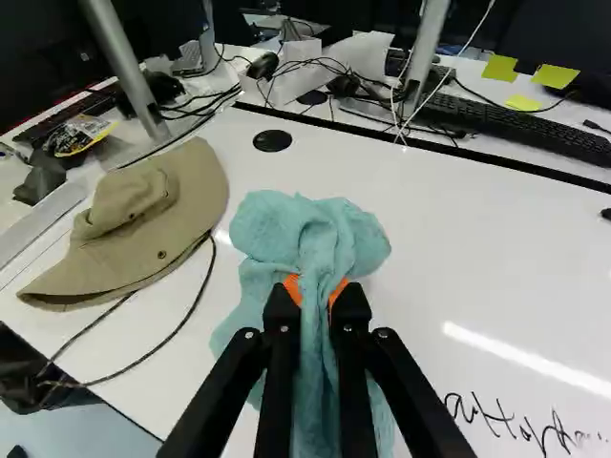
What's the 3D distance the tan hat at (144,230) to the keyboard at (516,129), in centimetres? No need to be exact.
75

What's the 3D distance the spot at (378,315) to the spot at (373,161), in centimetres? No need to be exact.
32

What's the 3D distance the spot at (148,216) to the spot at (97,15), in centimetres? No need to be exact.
38

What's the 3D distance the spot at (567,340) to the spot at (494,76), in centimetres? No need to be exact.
57

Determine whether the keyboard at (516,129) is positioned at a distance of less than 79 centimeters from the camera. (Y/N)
Y

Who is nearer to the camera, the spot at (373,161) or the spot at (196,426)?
spot at (196,426)

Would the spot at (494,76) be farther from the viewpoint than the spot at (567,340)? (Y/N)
Y

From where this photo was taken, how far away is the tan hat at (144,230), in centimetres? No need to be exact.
33

